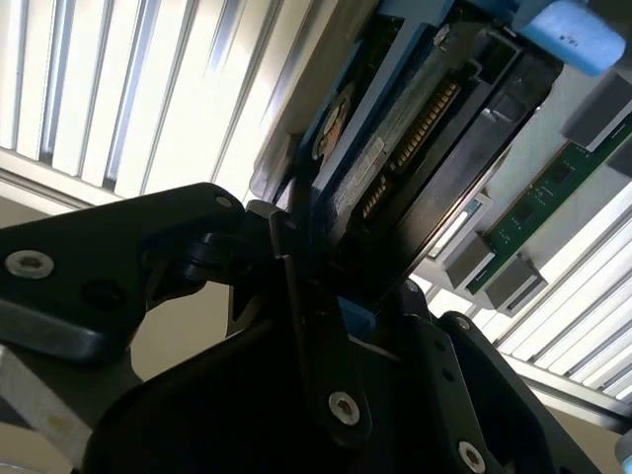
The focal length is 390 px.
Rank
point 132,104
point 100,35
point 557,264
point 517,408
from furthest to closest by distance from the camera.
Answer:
point 557,264 → point 132,104 → point 100,35 → point 517,408

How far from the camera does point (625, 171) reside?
22.5 cm

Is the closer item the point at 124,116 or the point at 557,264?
the point at 124,116

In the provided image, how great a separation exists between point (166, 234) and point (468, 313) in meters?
0.282

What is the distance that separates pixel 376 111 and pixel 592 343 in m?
0.318

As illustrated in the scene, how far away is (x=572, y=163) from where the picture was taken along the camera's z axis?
222 mm

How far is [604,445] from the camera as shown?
39.7cm

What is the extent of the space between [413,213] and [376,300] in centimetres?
2.8

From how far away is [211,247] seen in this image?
104mm

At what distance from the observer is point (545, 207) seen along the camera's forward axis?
0.233 meters

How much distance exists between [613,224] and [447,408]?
25.7cm

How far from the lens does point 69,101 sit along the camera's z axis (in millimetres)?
242

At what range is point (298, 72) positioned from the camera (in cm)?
22.4

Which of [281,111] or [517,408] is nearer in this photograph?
[517,408]

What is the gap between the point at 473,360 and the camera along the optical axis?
0.103m

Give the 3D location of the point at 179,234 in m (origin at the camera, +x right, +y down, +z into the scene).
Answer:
(-0.032, 0.000, 0.094)

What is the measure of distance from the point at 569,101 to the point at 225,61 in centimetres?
19.4

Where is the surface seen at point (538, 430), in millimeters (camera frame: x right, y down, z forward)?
(48, 42, 83)

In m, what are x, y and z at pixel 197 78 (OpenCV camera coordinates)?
(-0.069, -0.093, 0.231)

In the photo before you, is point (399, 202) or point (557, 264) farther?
point (557, 264)

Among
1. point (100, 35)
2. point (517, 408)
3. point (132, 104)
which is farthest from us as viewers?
point (132, 104)

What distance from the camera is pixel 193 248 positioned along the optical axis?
10.1cm

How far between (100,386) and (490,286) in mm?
273
